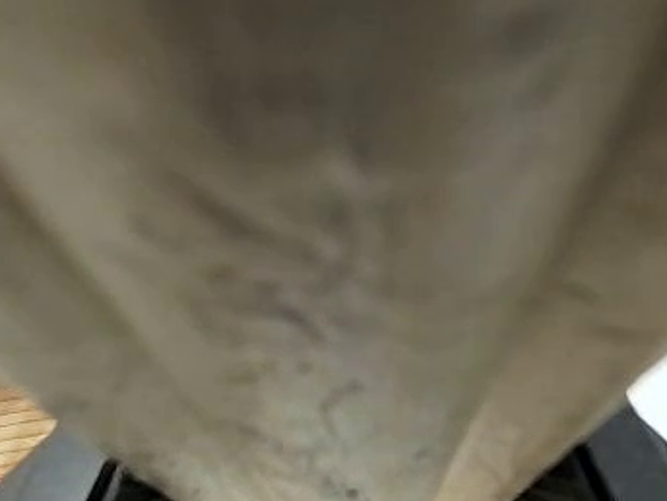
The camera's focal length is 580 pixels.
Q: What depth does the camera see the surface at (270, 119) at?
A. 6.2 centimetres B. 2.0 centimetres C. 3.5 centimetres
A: C. 3.5 centimetres
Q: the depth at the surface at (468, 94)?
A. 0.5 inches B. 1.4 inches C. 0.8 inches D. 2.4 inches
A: B. 1.4 inches
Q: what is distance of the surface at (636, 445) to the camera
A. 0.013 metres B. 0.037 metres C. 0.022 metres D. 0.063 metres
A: D. 0.063 metres
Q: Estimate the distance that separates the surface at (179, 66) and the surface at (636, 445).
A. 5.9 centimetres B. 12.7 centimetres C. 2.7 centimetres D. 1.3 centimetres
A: A. 5.9 centimetres
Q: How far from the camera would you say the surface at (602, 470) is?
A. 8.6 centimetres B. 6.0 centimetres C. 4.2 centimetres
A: B. 6.0 centimetres
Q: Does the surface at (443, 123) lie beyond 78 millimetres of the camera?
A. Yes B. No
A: B. No
